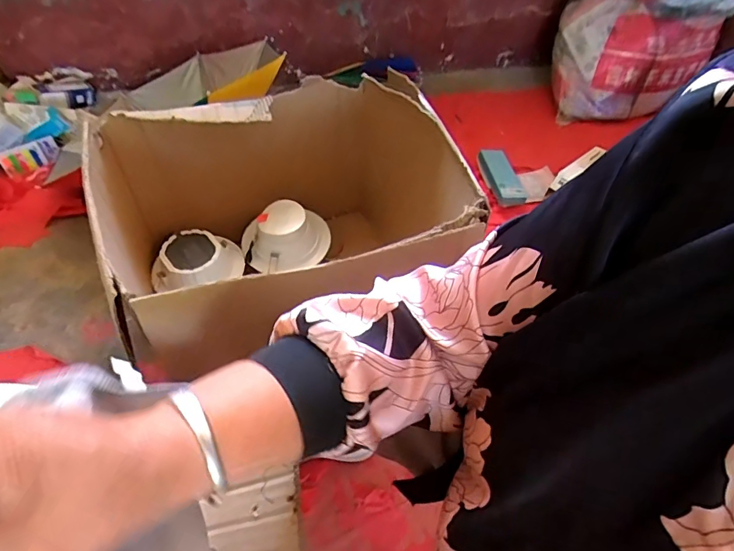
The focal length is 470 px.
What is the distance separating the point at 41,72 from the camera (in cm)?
143.6

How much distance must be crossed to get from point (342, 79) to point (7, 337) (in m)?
1.105

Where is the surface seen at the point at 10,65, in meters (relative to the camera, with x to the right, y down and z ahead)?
(-1.071, -0.632, 1.403)

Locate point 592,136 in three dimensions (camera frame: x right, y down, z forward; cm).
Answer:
(71.5, -44.1, 148.2)

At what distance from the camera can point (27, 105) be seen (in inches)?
50.01

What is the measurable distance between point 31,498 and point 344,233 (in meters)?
0.953

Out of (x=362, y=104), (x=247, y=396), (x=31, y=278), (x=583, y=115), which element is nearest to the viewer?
(x=247, y=396)

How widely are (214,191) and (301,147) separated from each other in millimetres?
212

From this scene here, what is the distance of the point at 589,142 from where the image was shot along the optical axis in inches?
59.28

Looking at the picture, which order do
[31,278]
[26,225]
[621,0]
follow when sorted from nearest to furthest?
[31,278] < [26,225] < [621,0]

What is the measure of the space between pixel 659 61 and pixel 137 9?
1500 mm

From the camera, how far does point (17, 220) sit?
111.6 cm

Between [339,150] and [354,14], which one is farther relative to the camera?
[354,14]

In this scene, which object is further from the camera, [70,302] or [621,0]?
[621,0]

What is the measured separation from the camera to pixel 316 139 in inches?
39.34

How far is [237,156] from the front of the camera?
95.1cm

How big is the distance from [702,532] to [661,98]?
1.643 meters

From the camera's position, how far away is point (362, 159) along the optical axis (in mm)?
1028

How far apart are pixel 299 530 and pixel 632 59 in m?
1.491

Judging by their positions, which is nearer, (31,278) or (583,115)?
(31,278)

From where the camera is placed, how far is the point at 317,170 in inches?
41.64

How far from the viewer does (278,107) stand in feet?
2.955

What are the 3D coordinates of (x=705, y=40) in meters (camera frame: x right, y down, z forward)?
(0.936, -0.650, 1.293)
